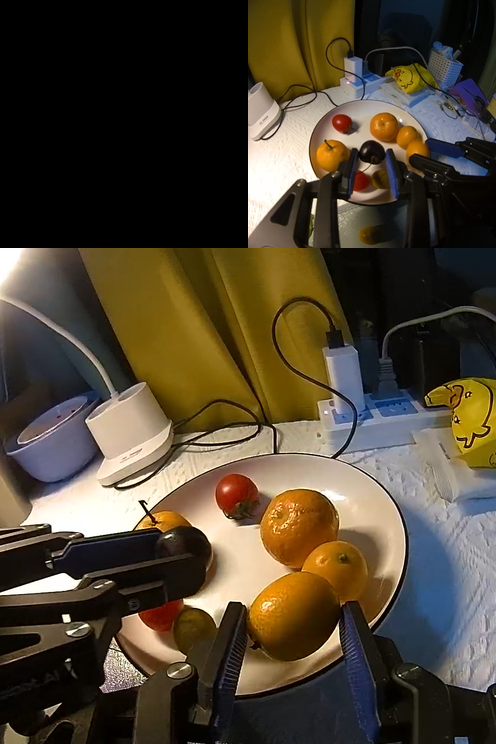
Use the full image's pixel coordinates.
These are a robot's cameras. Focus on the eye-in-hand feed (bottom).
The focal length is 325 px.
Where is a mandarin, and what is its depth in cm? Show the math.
Location: (298, 527)
Edge pixels: (266, 550), (329, 499)
Size in the image = √((329 − 266)² + (550 − 499)²) = 81 px
True size ≈ 4.4 cm
Depth = focal length × true size / size in the image = 325 × 4.4 / 81 = 17.7 cm
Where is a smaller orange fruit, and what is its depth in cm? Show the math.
Location: (335, 567)
Edge pixels: (315, 548), (365, 589)
Size in the image = √((365 − 315)² + (589 − 548)²) = 65 px
True size ≈ 2.9 cm
Depth = focal length × true size / size in the image = 325 × 2.9 / 65 = 14.5 cm
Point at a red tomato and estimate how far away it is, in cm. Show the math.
Location: (237, 492)
Edge pixels: (237, 473), (237, 520)
Size in the image = 520 − 473 = 47 px
True size ≈ 3.2 cm
Depth = focal length × true size / size in the image = 325 × 3.2 / 47 = 22.1 cm
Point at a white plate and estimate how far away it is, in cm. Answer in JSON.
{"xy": [382, 509], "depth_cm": 18.4}
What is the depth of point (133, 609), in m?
0.104
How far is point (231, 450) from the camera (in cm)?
32.2
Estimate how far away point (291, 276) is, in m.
0.218
